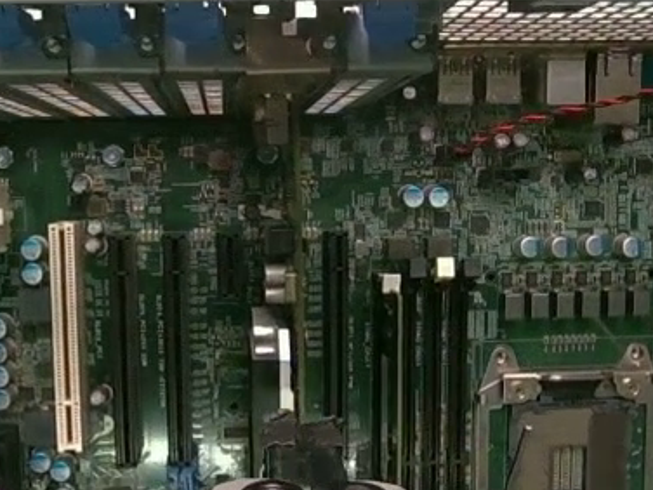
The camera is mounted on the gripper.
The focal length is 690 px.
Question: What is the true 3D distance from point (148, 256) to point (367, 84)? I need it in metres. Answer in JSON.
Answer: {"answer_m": 0.120}

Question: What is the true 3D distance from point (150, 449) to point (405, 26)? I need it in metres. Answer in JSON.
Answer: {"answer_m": 0.193}

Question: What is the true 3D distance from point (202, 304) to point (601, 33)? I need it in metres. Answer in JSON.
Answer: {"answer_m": 0.168}

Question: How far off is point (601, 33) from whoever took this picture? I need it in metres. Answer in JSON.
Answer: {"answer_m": 0.228}

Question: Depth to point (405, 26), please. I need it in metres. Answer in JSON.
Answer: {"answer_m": 0.146}

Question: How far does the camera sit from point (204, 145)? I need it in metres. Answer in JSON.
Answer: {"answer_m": 0.257}

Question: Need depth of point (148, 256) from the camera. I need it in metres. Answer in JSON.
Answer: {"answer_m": 0.257}

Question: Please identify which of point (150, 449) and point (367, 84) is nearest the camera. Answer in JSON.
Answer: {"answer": "point (367, 84)"}

